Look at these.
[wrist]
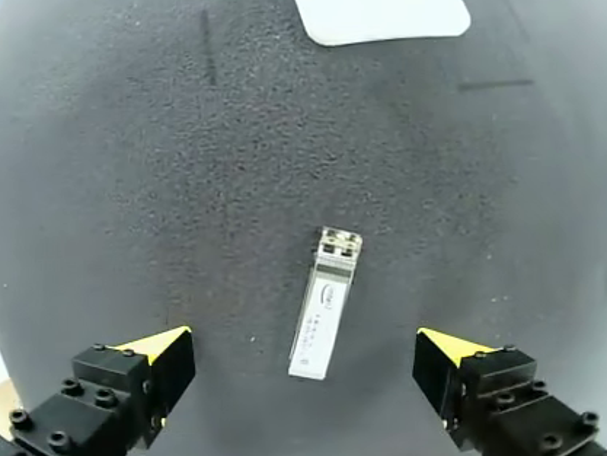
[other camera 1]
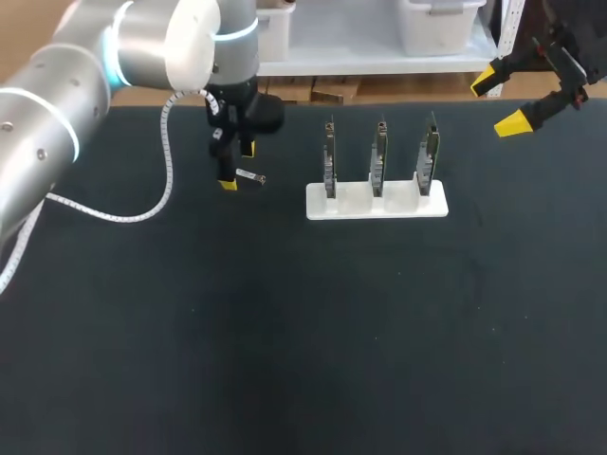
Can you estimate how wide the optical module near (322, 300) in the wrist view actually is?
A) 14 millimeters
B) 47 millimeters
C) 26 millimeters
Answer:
A
